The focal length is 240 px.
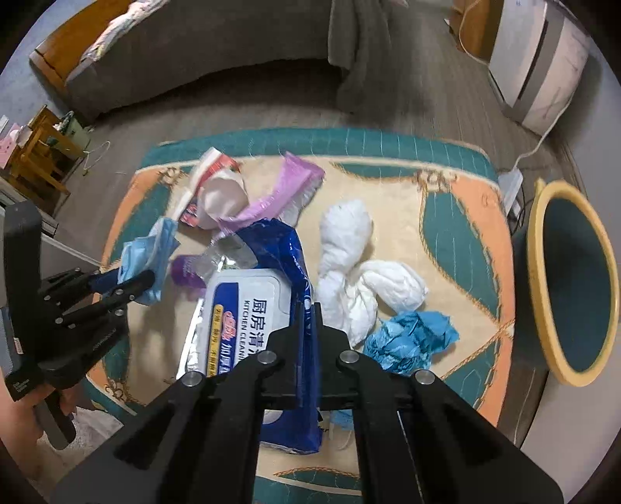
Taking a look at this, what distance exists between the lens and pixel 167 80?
658mm

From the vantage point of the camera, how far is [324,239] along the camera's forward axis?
7.55 inches

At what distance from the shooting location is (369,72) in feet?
1.678

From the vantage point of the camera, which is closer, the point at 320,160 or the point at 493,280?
the point at 493,280

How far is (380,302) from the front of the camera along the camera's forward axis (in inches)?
7.35

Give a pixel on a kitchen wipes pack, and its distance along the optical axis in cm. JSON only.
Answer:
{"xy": [248, 306], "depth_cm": 13.9}

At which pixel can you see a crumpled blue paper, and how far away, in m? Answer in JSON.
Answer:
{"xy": [408, 341], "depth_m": 0.151}

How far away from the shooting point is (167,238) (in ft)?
0.643

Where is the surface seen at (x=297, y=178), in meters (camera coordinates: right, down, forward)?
(-0.009, -0.073, 0.222)

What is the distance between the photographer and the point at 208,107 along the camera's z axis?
697mm

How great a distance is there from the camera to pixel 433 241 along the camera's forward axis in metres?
0.197

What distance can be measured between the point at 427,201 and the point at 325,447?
245 millimetres

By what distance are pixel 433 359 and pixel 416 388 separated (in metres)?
0.130

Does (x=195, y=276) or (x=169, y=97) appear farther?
(x=169, y=97)

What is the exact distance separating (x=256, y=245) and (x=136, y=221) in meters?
0.236

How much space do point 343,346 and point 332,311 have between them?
0.282 feet

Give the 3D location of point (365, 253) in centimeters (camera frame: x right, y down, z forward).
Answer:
(5.2, -0.1, 20.8)

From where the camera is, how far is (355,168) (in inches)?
9.14
